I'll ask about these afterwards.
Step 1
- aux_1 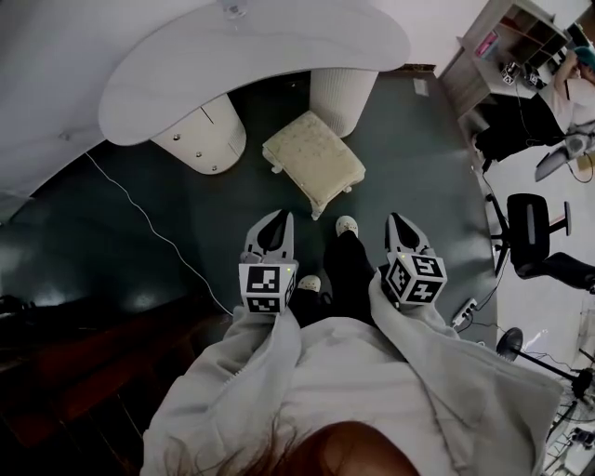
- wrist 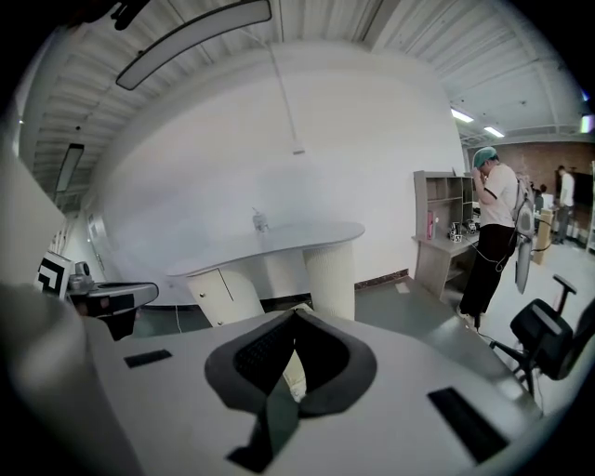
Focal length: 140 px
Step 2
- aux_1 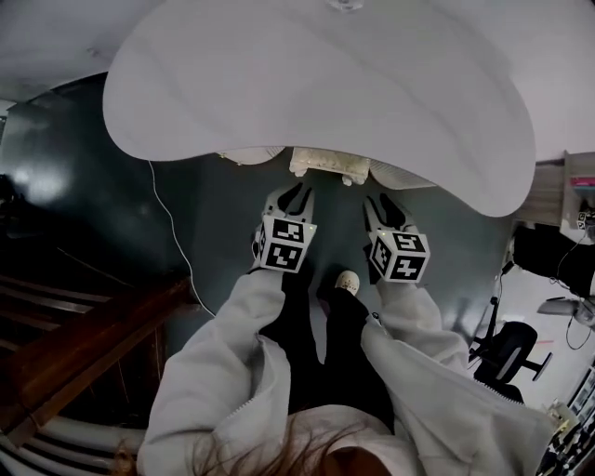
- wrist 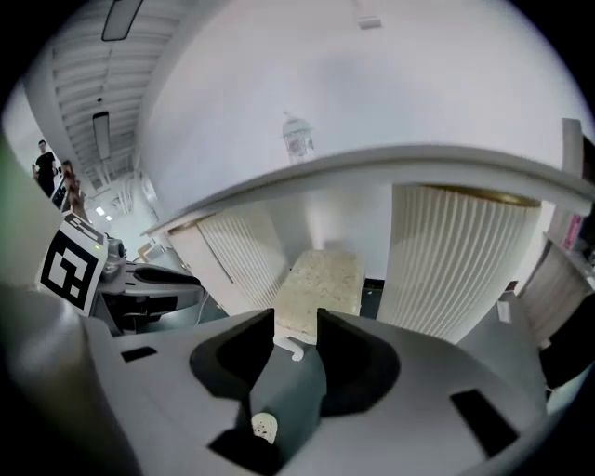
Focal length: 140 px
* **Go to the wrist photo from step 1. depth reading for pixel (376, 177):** 38.4 in.
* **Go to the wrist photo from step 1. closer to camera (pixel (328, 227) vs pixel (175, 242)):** Pixel (328, 227).
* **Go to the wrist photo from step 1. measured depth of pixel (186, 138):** 34.4 in.
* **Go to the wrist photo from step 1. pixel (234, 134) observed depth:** 35.0 in.
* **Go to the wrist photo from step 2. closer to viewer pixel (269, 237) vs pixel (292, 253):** Pixel (269, 237).
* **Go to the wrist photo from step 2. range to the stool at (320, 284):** 15.6 in.
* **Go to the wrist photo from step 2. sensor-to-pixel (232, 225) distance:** 15.1 in.
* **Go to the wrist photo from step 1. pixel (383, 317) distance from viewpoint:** 34.1 in.
